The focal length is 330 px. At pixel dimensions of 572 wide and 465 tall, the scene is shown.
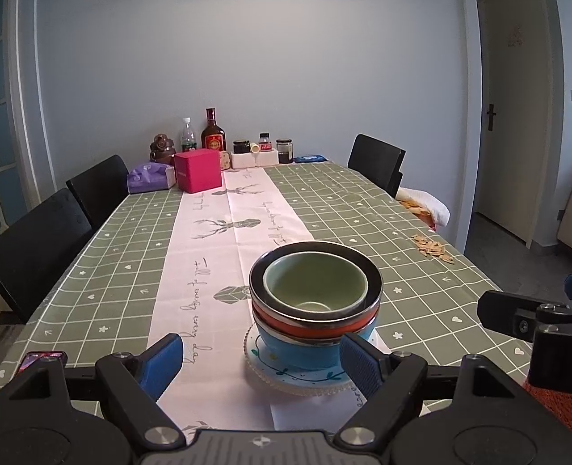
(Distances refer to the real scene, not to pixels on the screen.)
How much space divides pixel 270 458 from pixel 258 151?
134.3cm

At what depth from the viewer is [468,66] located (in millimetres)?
1407

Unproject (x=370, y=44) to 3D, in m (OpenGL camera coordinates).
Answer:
(0.401, 0.868, -1.329)

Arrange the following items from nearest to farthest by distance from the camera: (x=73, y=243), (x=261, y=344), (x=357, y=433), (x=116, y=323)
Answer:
(x=357, y=433)
(x=261, y=344)
(x=116, y=323)
(x=73, y=243)

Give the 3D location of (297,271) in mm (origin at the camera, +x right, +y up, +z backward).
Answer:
(12, -41, -349)

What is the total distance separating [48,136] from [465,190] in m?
2.146

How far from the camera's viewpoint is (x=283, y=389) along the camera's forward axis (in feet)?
1.015

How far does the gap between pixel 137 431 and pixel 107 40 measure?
1545mm

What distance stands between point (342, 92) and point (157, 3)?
2.976 ft

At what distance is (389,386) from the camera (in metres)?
0.079

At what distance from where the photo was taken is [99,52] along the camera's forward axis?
1.118 metres

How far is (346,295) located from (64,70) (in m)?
1.514

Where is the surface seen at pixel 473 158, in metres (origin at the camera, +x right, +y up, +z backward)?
(1.034, 0.425, -1.605)

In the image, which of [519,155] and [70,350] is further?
[519,155]

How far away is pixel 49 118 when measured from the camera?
1170 mm

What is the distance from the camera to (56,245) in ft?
2.062

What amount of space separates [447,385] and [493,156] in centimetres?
323.8

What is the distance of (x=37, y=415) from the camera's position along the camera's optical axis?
5.0 cm

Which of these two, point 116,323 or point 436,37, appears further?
point 436,37

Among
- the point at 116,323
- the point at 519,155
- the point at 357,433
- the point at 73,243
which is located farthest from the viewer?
the point at 519,155

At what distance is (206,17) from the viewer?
1.163 metres

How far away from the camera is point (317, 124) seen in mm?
1431

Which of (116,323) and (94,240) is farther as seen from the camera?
(94,240)
